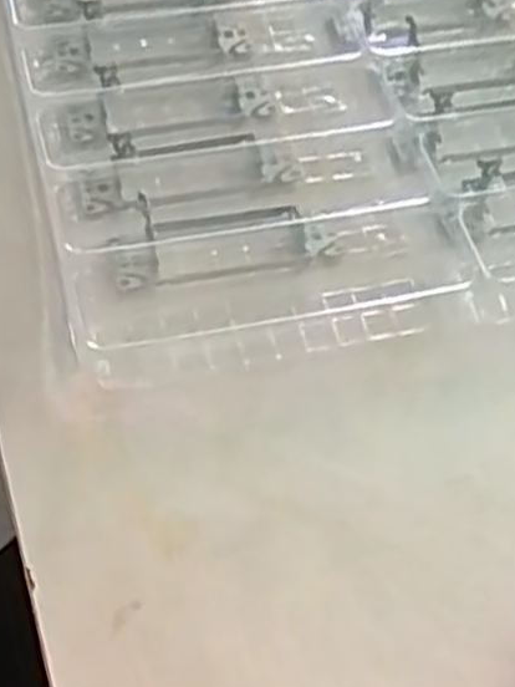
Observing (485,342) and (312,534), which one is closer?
(312,534)

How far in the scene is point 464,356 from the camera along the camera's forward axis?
0.394 m

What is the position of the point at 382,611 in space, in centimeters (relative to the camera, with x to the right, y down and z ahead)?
(4.5, 9.7, 32.1)

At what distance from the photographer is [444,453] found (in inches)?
14.34

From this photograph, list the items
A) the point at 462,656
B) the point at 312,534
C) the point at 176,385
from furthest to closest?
1. the point at 176,385
2. the point at 312,534
3. the point at 462,656

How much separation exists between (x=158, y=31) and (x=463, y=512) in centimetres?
31.4

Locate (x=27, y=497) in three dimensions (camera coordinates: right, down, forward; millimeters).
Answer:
(-89, 60, 358)

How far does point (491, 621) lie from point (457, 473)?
0.063 meters

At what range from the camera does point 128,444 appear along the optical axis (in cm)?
36.9

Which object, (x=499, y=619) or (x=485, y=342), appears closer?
(x=499, y=619)

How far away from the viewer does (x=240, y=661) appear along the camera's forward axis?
30.9 cm

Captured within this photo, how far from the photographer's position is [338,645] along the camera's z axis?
31.3cm

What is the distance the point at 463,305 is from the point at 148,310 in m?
0.140

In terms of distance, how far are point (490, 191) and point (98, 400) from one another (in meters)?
0.205

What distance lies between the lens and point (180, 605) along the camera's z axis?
326 millimetres

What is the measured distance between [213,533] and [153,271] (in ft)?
0.419

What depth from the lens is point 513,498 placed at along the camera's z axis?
13.84 inches

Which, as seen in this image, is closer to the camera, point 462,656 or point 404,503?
point 462,656

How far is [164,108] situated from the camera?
482 mm

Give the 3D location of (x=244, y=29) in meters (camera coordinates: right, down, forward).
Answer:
(-0.006, -0.164, 0.529)

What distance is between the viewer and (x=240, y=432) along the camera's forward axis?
371 millimetres

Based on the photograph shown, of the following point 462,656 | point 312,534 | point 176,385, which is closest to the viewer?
point 462,656

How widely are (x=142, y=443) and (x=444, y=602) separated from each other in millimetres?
135
